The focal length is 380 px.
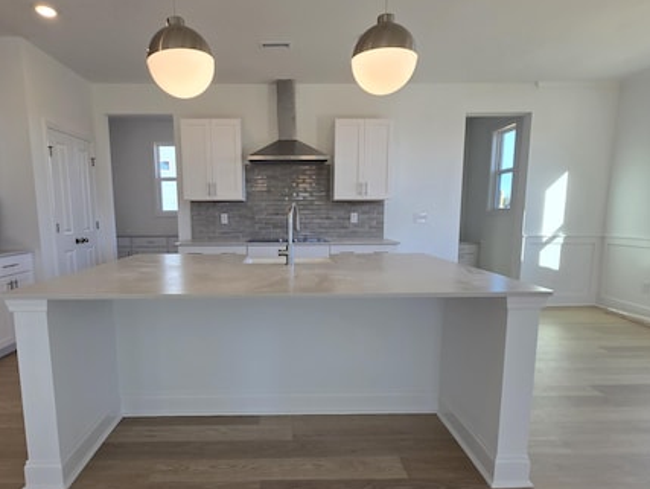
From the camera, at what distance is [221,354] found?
2.13m

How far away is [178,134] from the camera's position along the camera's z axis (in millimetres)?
4512

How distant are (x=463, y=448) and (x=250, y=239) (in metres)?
3.26

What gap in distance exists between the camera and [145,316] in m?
2.06

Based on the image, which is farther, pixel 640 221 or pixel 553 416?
pixel 640 221

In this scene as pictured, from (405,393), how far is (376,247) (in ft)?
7.74

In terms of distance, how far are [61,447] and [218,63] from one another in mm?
3545

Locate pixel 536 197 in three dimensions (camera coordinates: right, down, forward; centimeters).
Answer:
(255, -55, 502)

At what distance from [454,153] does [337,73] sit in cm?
173

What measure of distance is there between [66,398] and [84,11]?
275 cm

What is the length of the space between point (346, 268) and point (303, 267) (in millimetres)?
243

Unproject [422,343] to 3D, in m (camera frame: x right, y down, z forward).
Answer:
(0.55, 0.58, 2.27)

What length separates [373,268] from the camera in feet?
7.13

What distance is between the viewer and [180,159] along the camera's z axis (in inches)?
174

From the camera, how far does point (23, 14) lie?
109 inches

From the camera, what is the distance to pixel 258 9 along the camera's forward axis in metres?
2.91

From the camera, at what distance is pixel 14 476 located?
1578 mm

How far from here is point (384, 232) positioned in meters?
4.94

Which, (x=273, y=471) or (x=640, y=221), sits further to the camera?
(x=640, y=221)

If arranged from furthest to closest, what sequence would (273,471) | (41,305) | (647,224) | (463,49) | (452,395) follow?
1. (647,224)
2. (463,49)
3. (452,395)
4. (273,471)
5. (41,305)

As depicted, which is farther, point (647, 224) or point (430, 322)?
point (647, 224)

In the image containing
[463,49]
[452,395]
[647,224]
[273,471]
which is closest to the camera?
[273,471]

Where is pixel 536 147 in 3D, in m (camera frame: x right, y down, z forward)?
(2.50, -1.15, 4.97)
